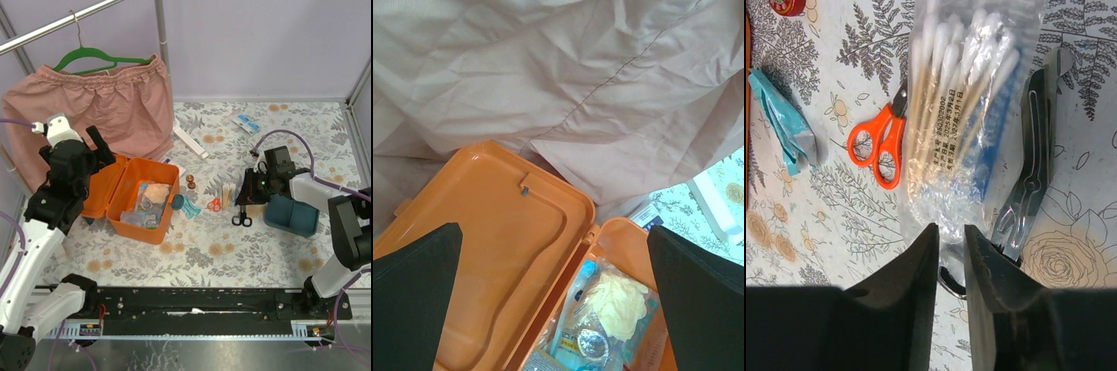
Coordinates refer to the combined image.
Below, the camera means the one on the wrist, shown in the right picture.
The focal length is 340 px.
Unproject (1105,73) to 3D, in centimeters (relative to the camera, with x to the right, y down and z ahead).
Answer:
(6.4, -4.1, 11.8)

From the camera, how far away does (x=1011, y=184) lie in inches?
6.16

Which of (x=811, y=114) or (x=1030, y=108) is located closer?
(x=1030, y=108)

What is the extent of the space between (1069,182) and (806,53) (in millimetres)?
168

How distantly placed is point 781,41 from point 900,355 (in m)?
0.218

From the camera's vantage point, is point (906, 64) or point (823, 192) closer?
point (906, 64)

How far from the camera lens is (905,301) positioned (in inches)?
2.47

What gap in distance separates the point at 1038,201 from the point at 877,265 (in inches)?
5.36

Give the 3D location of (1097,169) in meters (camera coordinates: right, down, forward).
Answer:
(0.068, -0.006, 0.131)

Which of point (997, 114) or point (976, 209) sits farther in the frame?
point (976, 209)

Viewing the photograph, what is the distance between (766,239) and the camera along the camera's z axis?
0.331 metres

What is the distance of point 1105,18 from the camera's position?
112 mm

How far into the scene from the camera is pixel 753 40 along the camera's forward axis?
231 mm

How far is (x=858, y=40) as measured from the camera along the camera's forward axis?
18.0cm

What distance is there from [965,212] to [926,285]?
0.080 metres

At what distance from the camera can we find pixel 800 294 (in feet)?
0.111

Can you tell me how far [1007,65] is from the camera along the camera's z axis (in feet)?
0.420

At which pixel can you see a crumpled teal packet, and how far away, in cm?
(781, 116), 22.3 cm
